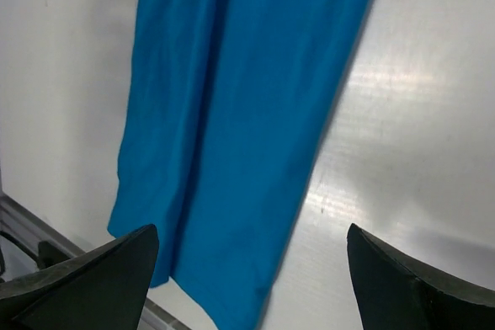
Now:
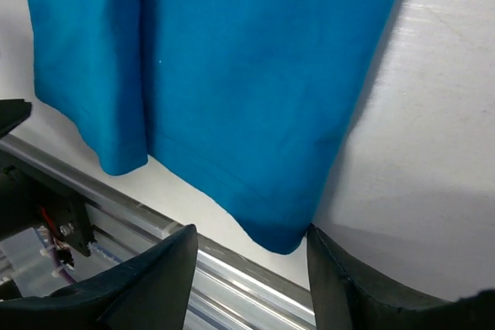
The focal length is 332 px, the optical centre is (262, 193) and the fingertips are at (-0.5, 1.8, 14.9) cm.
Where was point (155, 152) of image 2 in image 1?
[177, 278]
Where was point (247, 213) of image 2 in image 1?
[220, 319]
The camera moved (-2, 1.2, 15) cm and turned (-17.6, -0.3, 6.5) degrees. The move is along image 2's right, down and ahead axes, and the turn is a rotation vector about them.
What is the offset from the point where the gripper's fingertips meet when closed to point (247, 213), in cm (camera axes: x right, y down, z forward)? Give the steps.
Same point in image 1: (220, 319)
Lens distortion: small, but the point shifts too little to triangulate reliably
Depth ≈ 15.8 cm
Right of the camera = (x − centre x) × depth / focal length = (247 − 262) × 15.8 / 332 = -0.7 cm
Down from the camera = (y − centre y) × depth / focal length = (213 − 193) × 15.8 / 332 = 1.0 cm
From the fingertips = (right, down, depth) − fingertips = (-0.7, 1.0, 15.8) − (-0.5, 1.8, 14.9) = (-0.2, -0.8, 0.9) cm
Between the fingers? maybe
